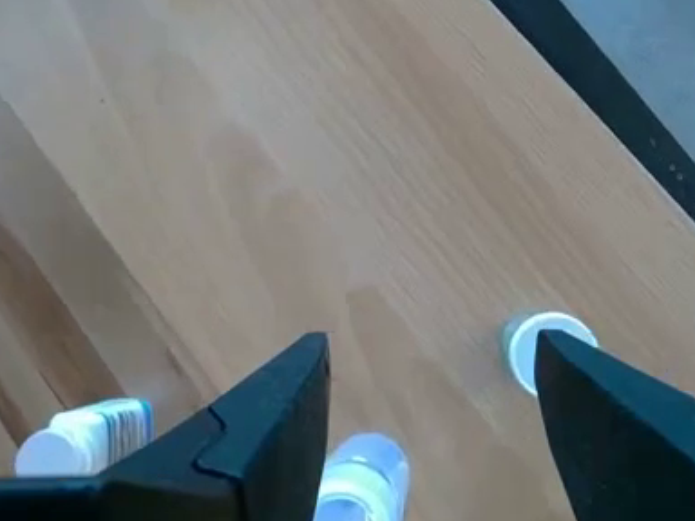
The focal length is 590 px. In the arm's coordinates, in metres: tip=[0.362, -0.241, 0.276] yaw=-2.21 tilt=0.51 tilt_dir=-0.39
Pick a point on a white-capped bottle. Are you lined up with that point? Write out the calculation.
White-capped bottle: pixel (95, 433)
Where the gripper would land: (456, 343)
Offset right in the picture ≈ -0.213 m
Offset up in the picture ≈ -0.055 m
Picture right, in the arm's axes = (cos(yaw), sin(yaw)) = (cos(-2.21), sin(-2.21)) = (-0.597, -0.803)
Picture up, in the arm's axes = (-sin(yaw), cos(yaw)) = (0.803, -0.597)
Move = offset right * picture right + offset up * picture up = -0.213 * (-0.597, -0.803) + (-0.055) * (0.803, -0.597) = (0.083, 0.204) m
New position = tip + move = (0.362, -0.241) + (0.083, 0.204) = (0.445, -0.037) m
Length of the move = sqrt(0.083^2 + 0.204^2) = 0.220 m
Lined up (within 0.02 m)? 0.220 >= 0.02, so no
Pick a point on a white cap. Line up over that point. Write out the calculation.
White cap: pixel (62, 451)
Where the gripper would land: (456, 343)
Offset right in the picture ≈ -0.220 m
Offset up in the picture ≈ -0.061 m
Picture right, in the arm's axes = (cos(yaw), sin(yaw)) = (cos(-2.21), sin(-2.21)) = (-0.597, -0.803)
Picture up, in the arm's axes = (-sin(yaw), cos(yaw)) = (0.803, -0.597)
Move = offset right * picture right + offset up * picture up = -0.220 * (-0.597, -0.803) + (-0.061) * (0.803, -0.597) = (0.082, 0.213) m
New position = tip + move = (0.362, -0.241) + (0.082, 0.213) = (0.444, -0.028) m
Length of the move = sqrt(0.082^2 + 0.213^2) = 0.228 m
Already lined up (within 0.02 m)? 0.228 >= 0.02, so no
